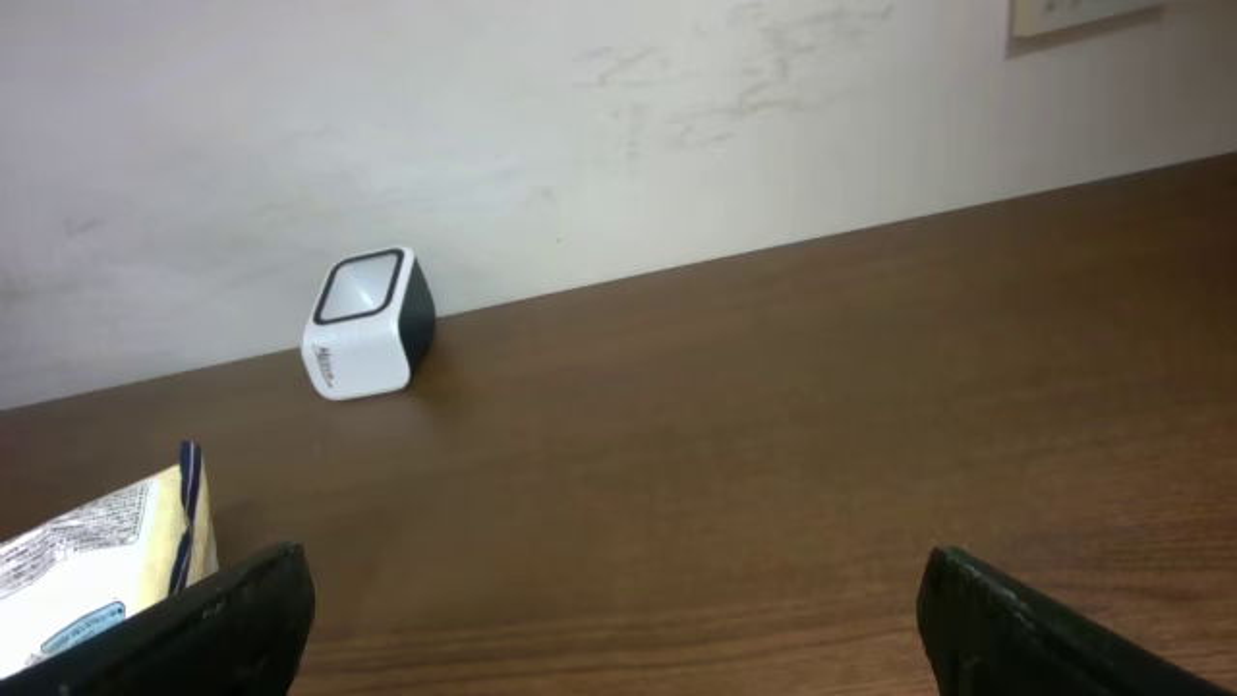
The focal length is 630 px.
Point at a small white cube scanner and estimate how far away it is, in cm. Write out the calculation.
Location: (368, 337)
Endpoints: (304, 336), (433, 311)
Size in the image = √((433 - 304)² + (336 - 311)²) = 131 px
True size ≈ 11.5 cm
Depth = focal length · true size / size in the image = 630 · 11.5 / 131 = 55.3 cm
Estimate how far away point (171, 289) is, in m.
0.64
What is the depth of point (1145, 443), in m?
0.30
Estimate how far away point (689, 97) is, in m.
0.55
